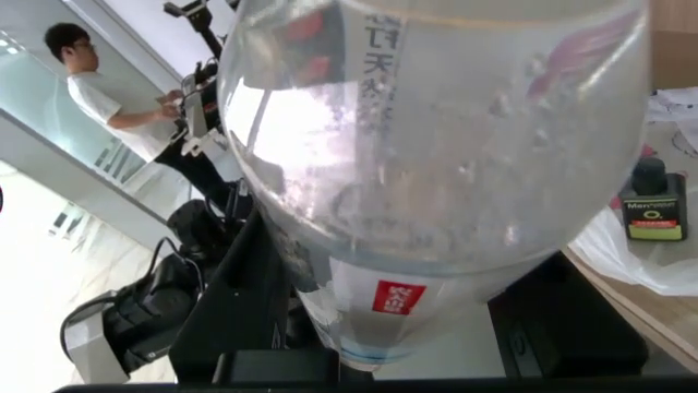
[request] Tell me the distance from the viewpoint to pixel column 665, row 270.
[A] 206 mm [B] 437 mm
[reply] [B]
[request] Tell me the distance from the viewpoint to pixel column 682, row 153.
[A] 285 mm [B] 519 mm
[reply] [B]
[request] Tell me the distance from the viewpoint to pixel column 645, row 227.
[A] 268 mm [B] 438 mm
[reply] [B]
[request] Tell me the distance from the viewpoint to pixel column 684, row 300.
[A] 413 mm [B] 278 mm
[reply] [A]
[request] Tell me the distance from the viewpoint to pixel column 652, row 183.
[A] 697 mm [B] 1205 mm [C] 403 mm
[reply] [C]
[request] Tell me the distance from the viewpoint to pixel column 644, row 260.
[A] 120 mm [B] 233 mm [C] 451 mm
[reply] [C]
